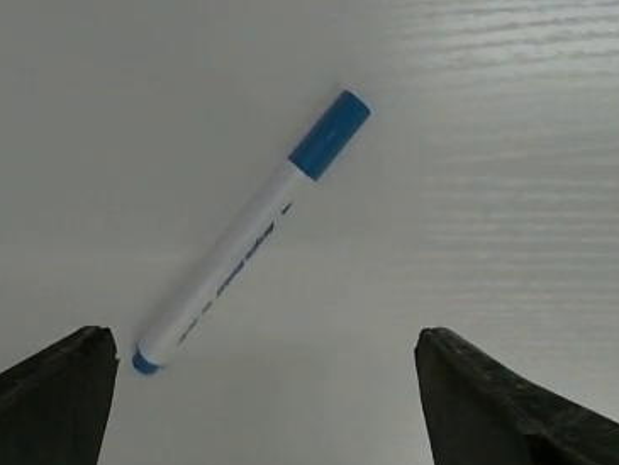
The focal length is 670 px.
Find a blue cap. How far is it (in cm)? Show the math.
Pixel: (319, 148)
Endpoints: (302, 169), (359, 99)
Span in the image = sqrt((359 - 302)**2 + (169 - 99)**2) = 90 px
Real span ~ 3.0 cm
Depth = focal length * real span / span in the image = 670 * 3.0 / 90 = 22.3 cm
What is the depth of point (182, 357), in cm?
24.4
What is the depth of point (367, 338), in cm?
23.7
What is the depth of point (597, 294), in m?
0.229
